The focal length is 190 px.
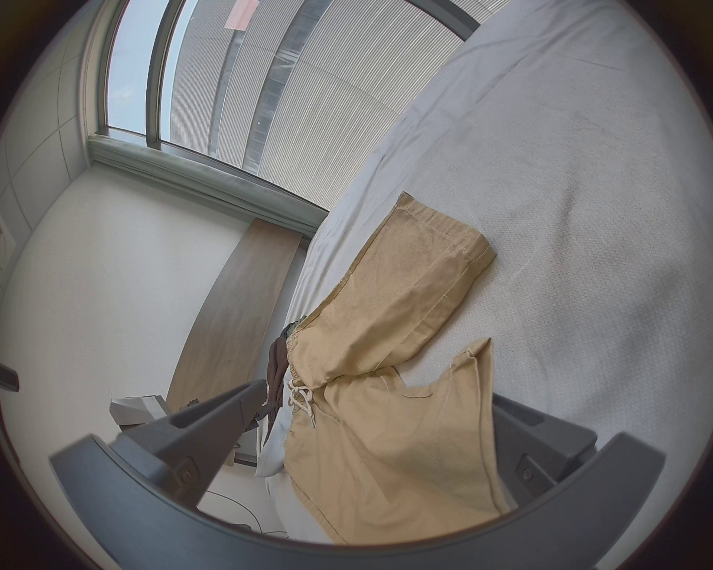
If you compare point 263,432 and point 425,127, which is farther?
point 263,432

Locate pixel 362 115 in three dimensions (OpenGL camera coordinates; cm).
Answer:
(3.8, 94.4, -85.9)

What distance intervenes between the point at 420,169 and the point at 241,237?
4.351 feet

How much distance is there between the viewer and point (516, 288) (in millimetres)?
114

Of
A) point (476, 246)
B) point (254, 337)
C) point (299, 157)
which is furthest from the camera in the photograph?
point (299, 157)

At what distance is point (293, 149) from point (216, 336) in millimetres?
1187

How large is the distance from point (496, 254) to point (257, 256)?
1.301 m

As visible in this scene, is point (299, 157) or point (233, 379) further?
point (299, 157)

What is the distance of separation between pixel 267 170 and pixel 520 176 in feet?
4.762

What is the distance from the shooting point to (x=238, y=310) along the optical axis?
0.971m

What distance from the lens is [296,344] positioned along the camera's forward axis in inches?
17.27

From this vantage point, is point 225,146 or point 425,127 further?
point 225,146

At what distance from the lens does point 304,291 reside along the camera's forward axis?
81.0cm

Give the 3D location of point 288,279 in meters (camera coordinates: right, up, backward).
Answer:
(-0.449, 0.036, -1.250)

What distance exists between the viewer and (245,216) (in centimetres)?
126.7

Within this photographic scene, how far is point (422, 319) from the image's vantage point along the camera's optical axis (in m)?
0.172

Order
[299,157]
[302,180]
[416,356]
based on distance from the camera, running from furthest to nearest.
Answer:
1. [302,180]
2. [299,157]
3. [416,356]

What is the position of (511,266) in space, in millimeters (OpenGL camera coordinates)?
(119, 15, -122)

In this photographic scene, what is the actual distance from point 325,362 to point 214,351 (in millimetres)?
891

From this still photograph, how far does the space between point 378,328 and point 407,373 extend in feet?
0.186

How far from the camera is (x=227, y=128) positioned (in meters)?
0.893

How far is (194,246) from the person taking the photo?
1.027 m

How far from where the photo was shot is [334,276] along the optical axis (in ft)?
1.758
